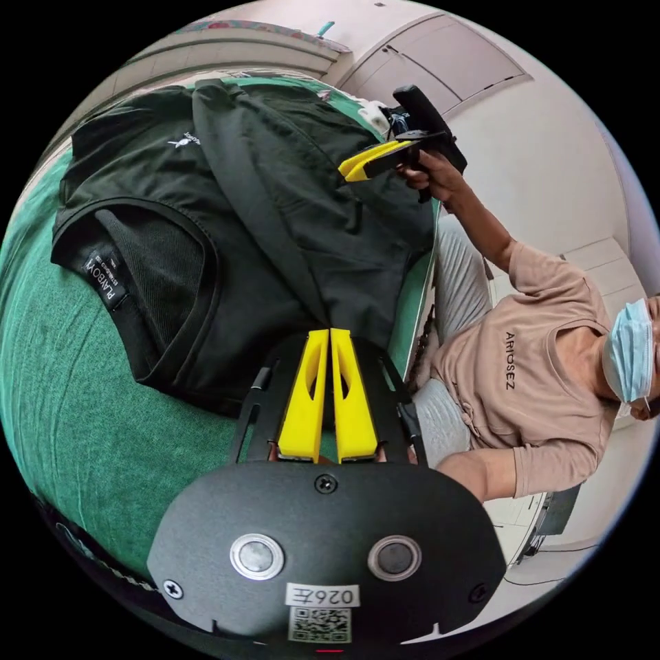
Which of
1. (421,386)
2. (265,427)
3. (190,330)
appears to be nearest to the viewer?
(265,427)

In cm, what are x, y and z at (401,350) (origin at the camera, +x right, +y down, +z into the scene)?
(10.3, 2.1, 27.4)

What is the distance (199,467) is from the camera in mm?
121

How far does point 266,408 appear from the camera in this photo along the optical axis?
74mm

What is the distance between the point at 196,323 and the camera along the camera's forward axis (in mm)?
133

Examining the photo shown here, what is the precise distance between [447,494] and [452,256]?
58.6 cm

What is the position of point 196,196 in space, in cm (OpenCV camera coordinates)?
(-14.8, -15.3, 14.7)

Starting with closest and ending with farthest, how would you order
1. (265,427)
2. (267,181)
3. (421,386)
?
1. (265,427)
2. (267,181)
3. (421,386)

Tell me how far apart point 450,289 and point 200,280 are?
570mm

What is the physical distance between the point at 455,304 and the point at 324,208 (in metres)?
0.442

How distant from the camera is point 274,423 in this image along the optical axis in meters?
0.068

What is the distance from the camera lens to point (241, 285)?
16.7 cm

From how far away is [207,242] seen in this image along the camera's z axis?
14.9 centimetres

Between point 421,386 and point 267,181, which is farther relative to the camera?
point 421,386

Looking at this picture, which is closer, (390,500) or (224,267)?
(390,500)

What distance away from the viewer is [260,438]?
0.206 ft

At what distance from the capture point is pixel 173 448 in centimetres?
11.4

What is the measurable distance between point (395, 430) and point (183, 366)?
0.469ft

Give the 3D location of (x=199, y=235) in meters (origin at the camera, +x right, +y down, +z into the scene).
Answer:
(-0.126, -0.096, 0.145)

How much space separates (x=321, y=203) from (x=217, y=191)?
0.460 feet

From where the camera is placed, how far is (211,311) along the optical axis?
0.469 ft

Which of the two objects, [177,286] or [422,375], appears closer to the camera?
[177,286]

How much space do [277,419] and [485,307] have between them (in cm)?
60.2
